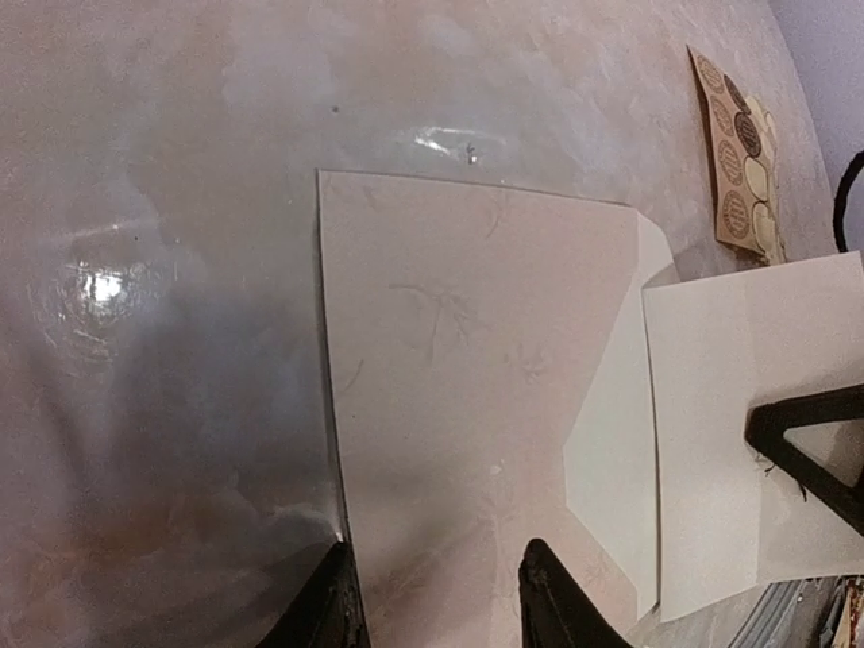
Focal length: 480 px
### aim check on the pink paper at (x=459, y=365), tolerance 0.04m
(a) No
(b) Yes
(b)

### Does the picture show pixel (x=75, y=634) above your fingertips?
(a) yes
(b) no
(b)

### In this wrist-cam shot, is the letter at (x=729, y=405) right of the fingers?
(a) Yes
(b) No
(a)

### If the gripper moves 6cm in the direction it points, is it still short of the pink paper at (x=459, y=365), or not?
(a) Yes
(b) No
(b)

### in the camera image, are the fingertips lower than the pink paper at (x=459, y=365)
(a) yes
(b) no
(a)

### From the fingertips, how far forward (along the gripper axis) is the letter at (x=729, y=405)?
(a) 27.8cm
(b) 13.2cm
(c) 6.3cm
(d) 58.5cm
(c)

